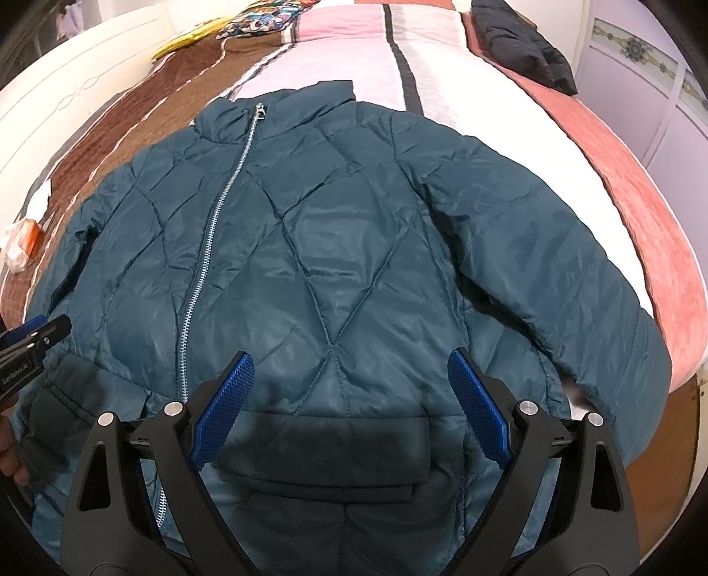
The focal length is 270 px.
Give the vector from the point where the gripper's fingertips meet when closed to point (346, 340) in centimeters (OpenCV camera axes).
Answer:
(-0.5, 0.5, 6.5)

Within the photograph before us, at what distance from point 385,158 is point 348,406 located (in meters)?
0.241

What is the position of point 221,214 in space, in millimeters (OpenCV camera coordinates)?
(-126, -67, 232)

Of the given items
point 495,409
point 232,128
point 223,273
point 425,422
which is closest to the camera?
point 495,409

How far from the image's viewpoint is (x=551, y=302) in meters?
0.169

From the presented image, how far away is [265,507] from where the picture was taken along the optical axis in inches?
5.35

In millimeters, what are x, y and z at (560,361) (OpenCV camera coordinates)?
(165, 61, 157)

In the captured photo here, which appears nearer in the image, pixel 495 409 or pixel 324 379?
pixel 495 409

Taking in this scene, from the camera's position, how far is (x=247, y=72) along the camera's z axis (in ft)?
1.739

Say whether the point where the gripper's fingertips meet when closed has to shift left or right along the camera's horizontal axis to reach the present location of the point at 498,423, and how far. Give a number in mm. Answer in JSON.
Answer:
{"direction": "right", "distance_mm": 43}

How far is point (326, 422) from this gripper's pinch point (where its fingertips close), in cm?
7.2

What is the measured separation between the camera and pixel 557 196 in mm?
231

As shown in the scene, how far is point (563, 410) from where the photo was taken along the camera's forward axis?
0.469ft

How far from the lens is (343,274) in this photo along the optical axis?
0.213 m

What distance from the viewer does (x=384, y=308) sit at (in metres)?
0.203

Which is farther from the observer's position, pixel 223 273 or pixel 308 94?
pixel 308 94

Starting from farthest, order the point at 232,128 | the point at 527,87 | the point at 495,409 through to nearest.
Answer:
the point at 527,87 → the point at 232,128 → the point at 495,409

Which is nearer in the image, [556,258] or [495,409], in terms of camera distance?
[495,409]

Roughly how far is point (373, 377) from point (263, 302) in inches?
3.91

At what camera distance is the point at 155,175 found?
0.276 metres

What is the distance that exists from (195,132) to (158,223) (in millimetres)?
184

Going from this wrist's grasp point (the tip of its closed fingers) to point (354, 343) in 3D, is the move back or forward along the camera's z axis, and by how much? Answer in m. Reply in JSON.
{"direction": "forward", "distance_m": 0.063}

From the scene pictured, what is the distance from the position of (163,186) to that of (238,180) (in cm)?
11.8

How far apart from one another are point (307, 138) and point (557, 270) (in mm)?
295

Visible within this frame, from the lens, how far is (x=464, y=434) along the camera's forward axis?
157 millimetres

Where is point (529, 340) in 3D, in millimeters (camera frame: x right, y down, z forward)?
(143, 45, 177)

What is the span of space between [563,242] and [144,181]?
508 millimetres
